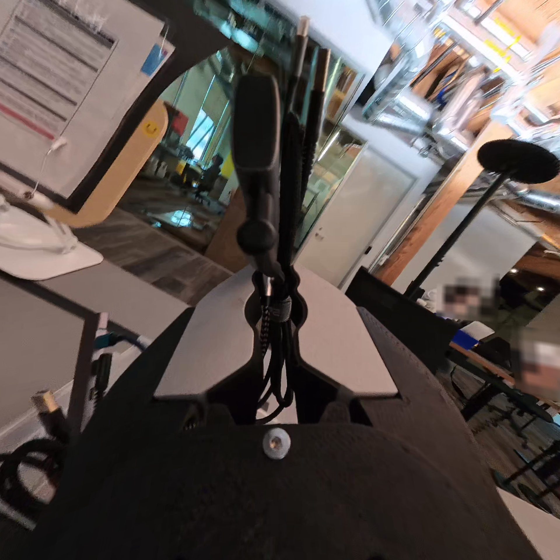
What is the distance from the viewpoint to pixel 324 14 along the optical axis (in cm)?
203.8

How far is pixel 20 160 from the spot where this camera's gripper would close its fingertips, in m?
0.424

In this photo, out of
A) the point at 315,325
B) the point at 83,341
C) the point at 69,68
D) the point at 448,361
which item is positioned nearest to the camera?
the point at 315,325

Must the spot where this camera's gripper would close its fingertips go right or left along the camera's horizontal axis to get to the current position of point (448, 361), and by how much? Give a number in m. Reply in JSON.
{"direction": "right", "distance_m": 2.028}

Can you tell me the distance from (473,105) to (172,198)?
182.54 inches

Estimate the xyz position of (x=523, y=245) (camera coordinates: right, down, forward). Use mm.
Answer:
(4561, -652, 4392)

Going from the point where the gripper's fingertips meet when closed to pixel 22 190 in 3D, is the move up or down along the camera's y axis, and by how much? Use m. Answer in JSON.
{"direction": "up", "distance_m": 0.110}

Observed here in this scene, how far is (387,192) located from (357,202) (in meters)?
0.485

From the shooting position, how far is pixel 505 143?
1288 mm

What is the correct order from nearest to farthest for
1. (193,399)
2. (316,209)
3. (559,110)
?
(193,399) < (559,110) < (316,209)

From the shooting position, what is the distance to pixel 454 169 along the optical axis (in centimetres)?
244.9

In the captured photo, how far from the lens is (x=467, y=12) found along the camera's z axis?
1866 millimetres

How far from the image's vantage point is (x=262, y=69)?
4.221 m

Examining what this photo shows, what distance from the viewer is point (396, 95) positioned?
95.43 inches

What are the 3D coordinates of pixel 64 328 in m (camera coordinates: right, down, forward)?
(-0.307, 0.069, 0.335)

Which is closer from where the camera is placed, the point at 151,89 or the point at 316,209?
the point at 151,89

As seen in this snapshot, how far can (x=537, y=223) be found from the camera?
3.948m

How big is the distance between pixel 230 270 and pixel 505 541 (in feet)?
9.488

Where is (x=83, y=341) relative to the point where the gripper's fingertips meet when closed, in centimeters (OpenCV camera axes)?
(-14.8, 5.3, 3.3)

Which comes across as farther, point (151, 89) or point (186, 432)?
point (151, 89)

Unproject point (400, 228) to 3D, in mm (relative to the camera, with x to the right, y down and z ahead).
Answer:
(2158, -920, 4224)

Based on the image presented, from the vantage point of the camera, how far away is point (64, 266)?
0.431 m

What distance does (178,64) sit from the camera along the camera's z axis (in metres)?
0.361

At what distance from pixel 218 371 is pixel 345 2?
313.1cm

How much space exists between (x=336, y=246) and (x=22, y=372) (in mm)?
4016

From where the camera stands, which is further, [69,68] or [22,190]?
[69,68]

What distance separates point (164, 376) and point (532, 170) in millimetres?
2031
